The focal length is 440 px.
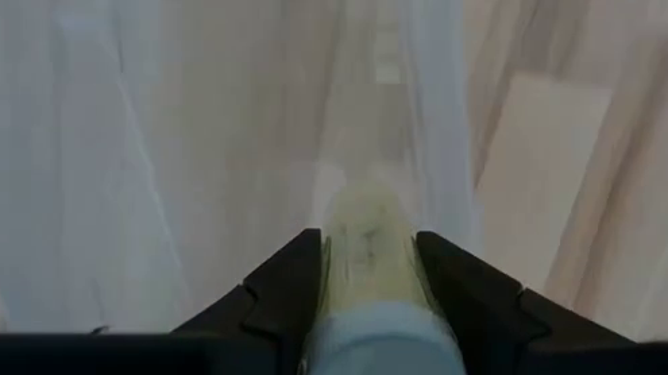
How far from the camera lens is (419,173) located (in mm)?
176

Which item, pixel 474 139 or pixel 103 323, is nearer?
pixel 474 139

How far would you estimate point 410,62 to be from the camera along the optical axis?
16.3 cm

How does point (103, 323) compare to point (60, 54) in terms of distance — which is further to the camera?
point (103, 323)

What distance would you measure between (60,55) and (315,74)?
3.87 inches

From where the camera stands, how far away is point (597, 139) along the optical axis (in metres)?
0.170

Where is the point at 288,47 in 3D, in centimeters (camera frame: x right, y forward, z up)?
(-1.7, 16.3, 5.2)

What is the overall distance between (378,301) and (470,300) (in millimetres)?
18

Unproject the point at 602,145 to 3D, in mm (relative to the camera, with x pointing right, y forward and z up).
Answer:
(106, 171, 17)

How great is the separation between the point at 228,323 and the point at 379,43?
12.6cm

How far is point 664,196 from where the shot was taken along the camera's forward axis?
0.581ft

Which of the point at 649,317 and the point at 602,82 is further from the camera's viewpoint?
the point at 649,317

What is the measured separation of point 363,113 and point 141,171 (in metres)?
0.095

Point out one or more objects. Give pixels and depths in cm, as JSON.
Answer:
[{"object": "white cap", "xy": [386, 362], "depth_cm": 6.3}]

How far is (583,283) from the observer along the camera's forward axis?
0.191 meters

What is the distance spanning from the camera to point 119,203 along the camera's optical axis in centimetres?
18.5

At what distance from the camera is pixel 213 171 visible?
0.179 metres

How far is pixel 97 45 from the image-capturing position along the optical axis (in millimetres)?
164
